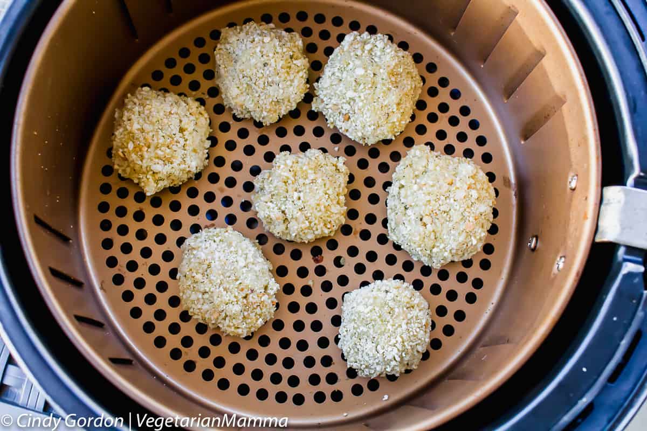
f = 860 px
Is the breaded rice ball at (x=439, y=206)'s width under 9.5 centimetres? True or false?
True.
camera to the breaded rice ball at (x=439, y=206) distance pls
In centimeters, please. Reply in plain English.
Around 36.8 centimetres.
